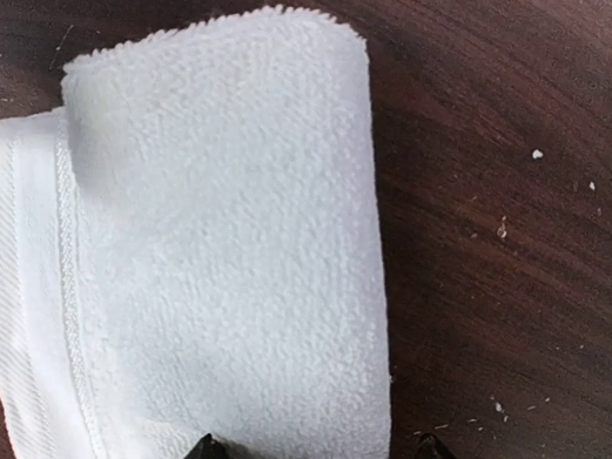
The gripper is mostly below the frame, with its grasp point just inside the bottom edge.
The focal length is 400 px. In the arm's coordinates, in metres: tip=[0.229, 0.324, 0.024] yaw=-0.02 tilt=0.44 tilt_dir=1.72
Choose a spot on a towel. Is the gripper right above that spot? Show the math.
Towel: pixel (177, 228)
Spot straight below the gripper: (318, 456)
Gap right in the picture: about -0.029 m
Gap up in the picture: about 0.058 m
Picture right, in the arm's axes = (cos(yaw), sin(yaw)) = (cos(-0.02), sin(-0.02)) = (1.000, -0.020)
Picture up, in the arm's axes = (-sin(yaw), cos(yaw)) = (0.020, 1.000)
Move = gap right * picture right + gap up * picture up = -0.029 * (1.000, -0.020) + 0.058 * (0.020, 1.000) = (-0.028, 0.059) m
Goal = tip + move = (0.229, 0.324) + (-0.028, 0.059) = (0.201, 0.383) m
Length of the move = sqrt((-0.028)^2 + 0.059^2) = 0.065 m
Lined up (within 0.02 m)? 0.065 >= 0.02, so no
